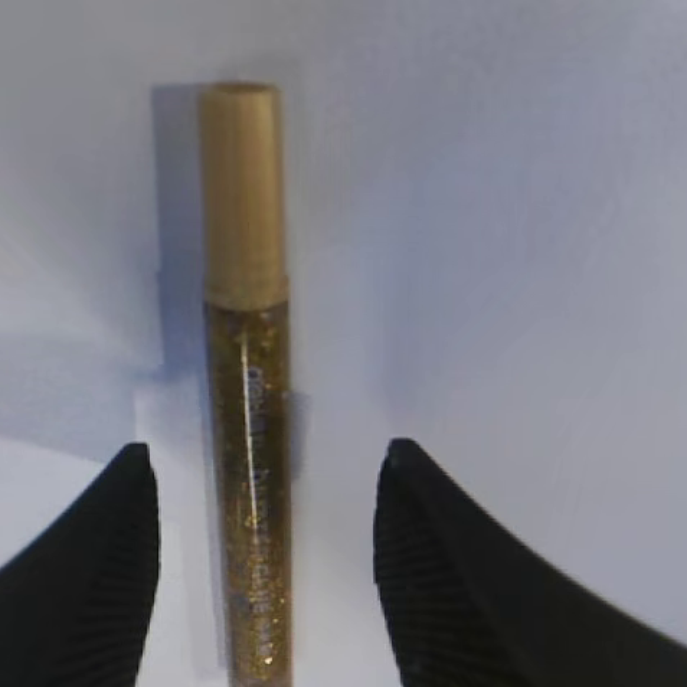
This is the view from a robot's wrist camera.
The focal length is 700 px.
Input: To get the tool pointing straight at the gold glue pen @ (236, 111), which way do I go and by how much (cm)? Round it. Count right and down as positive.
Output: (0, -6)
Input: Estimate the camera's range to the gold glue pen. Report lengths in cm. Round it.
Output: 10
